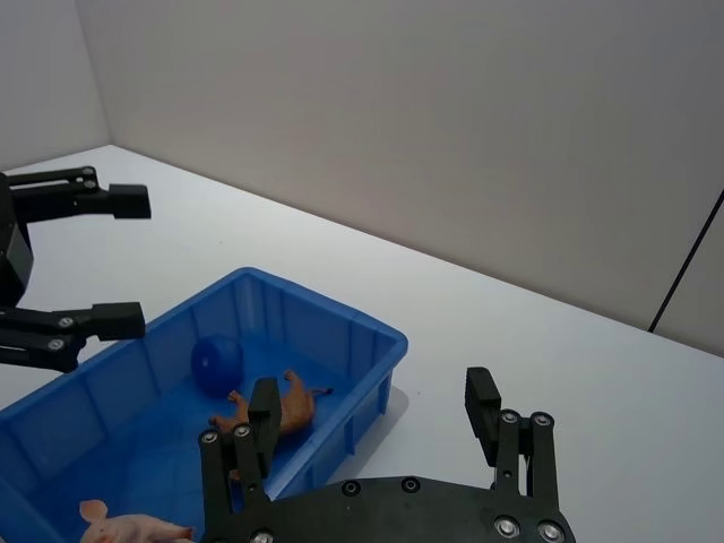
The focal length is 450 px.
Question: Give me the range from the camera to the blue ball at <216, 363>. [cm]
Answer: 36 centimeters

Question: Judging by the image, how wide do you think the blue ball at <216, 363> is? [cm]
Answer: 4 centimeters

